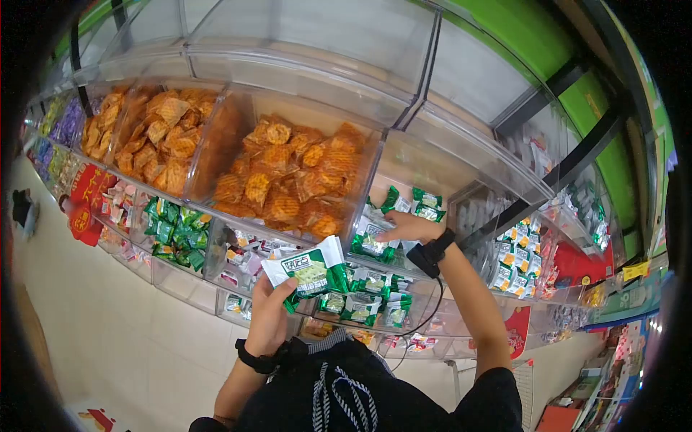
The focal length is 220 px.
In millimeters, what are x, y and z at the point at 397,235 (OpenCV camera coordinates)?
(93, 25, 385)

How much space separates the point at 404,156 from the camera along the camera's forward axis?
1.906 feet

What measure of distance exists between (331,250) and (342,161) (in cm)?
21.9

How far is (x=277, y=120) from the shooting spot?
0.443m

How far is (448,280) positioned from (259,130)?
1.611ft

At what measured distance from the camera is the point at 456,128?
0.213m

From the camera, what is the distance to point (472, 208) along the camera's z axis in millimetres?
543

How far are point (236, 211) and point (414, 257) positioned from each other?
328 millimetres

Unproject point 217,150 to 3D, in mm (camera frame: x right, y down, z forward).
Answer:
(-262, -144, 385)

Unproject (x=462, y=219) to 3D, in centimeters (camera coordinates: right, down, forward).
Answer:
(34.2, -0.3, 58.2)

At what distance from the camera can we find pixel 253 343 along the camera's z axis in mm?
242

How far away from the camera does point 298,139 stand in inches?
18.74

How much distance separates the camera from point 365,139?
0.462 m

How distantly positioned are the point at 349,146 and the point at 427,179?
0.759 ft

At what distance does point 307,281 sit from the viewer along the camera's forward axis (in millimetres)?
269

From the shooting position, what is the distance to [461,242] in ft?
1.835
